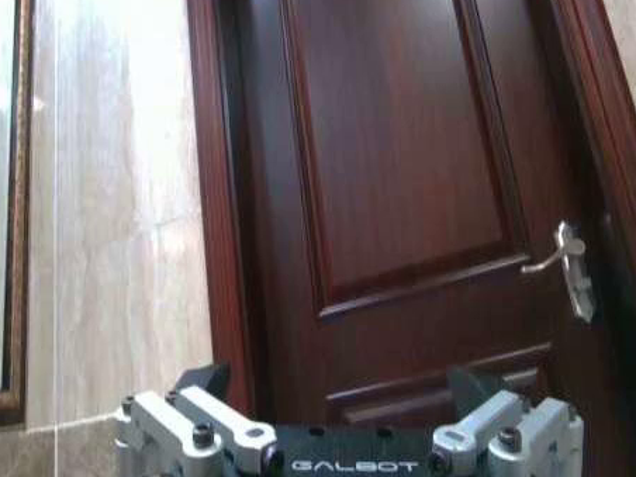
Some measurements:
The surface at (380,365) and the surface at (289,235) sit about 11.8 inches from each other.
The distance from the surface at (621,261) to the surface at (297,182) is 25.7 inches.
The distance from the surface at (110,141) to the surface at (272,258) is 18.1 inches.
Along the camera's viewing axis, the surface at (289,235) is 41.5 inches out.
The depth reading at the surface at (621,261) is 31.5 inches.
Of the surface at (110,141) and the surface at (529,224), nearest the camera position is the surface at (529,224).
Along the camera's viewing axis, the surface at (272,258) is 41.4 inches out.
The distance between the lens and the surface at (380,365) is 37.6 inches.
